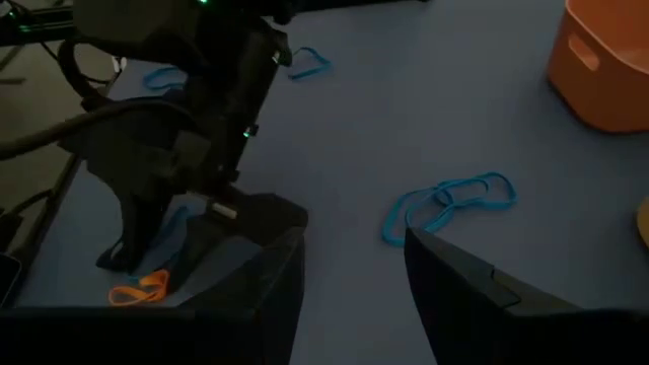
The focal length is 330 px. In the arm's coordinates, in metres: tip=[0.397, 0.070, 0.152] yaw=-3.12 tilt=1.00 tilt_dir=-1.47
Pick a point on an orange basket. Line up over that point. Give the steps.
Orange basket: pixel (598, 67)
Going straight down, the gripper lands at: (367, 340)
Gap right in the image ≈ 0.224 m
Gap up in the image ≈ 0.209 m
Image right, in the arm's axes = (cos(yaw), sin(yaw)) = (cos(-3.12), sin(-3.12)) = (-1.000, -0.022)
Image up, in the arm's axes = (-sin(yaw), cos(yaw)) = (0.022, -1.000)
Move = gap right · image right + gap up · image up = 0.224 · (-1.000, -0.022) + 0.209 · (0.022, -1.000) = (-0.219, -0.214) m
Goal = tip + move = (0.397, 0.070) + (-0.219, -0.214) = (0.178, -0.144) m
Length of the move = √((-0.219)² + (-0.214)²) = 0.306 m
Already lined up (within 0.02 m)? 0.306 ≥ 0.02, so no
